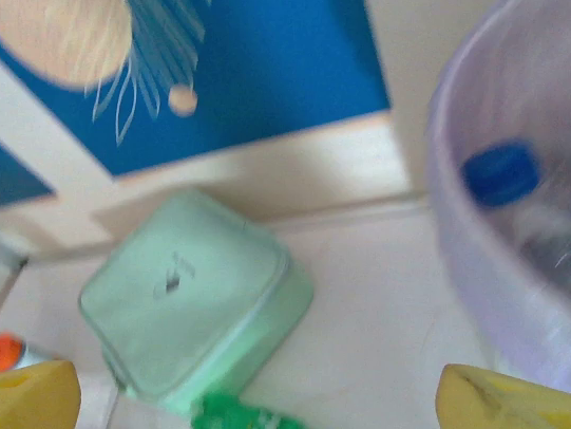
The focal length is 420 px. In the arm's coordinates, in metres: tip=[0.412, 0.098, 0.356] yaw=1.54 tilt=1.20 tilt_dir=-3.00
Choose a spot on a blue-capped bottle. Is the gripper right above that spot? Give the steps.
Blue-capped bottle: at (502, 173)
Where the gripper would land: below the image
Gap right in the image ~ 0.088 m
Gap up in the image ~ 0.106 m
Image right, in the arm's axes = (cos(yaw), sin(yaw)) = (cos(1.54), sin(1.54)) = (0.031, 1.000)
Image up, in the arm's axes = (-sin(yaw), cos(yaw)) = (-1.000, 0.031)
Move = gap right * image right + gap up * image up = 0.088 * (0.031, 1.000) + 0.106 * (-1.000, 0.031) = (-0.103, 0.091) m
Goal = tip + move = (0.412, 0.098) + (-0.103, 0.091) = (0.309, 0.189) m
Distance to move = sqrt((-0.103)**2 + 0.091**2) = 0.137 m
Lined up (within 0.02 m)? 0.137 >= 0.02, so no
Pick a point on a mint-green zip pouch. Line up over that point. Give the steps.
Mint-green zip pouch: at (191, 298)
Where the gripper would land: below the image
Gap right in the image ~ -0.198 m
Gap up in the image ~ 0.215 m
Image right, in the arm's axes = (cos(yaw), sin(yaw)) = (cos(1.54), sin(1.54)) = (0.031, 1.000)
Image up, in the arm's axes = (-sin(yaw), cos(yaw)) = (-1.000, 0.031)
Move = gap right * image right + gap up * image up = -0.198 * (0.031, 1.000) + 0.215 * (-1.000, 0.031) = (-0.221, -0.191) m
Goal = tip + move = (0.412, 0.098) + (-0.221, -0.191) = (0.191, -0.093) m
Distance to move = sqrt((-0.221)**2 + (-0.191)**2) = 0.292 m
Lined up already (within 0.02 m)? 0.292 >= 0.02, so no
